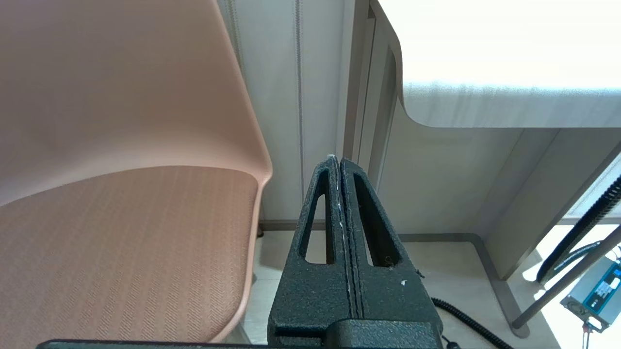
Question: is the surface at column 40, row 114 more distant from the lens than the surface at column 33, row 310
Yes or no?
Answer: Yes

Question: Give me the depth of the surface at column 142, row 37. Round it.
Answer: 48 cm

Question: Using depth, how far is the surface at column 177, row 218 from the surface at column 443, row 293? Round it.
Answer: 80 cm

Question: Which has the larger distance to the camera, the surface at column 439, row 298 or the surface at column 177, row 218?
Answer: The surface at column 439, row 298

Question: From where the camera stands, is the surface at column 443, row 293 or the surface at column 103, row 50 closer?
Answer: The surface at column 103, row 50

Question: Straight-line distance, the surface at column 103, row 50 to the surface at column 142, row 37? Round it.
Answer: 7 cm

